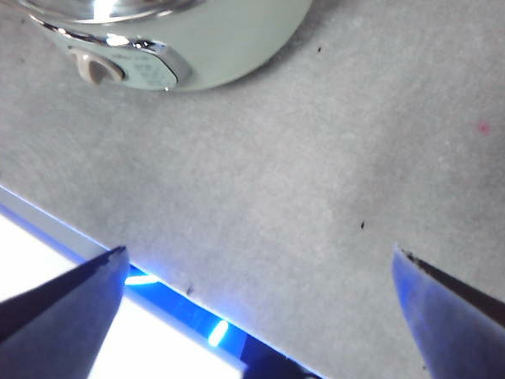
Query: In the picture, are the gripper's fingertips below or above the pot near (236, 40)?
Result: below
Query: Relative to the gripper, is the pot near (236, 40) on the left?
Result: yes
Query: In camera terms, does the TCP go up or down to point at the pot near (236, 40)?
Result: up
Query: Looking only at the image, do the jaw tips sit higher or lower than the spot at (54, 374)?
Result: higher
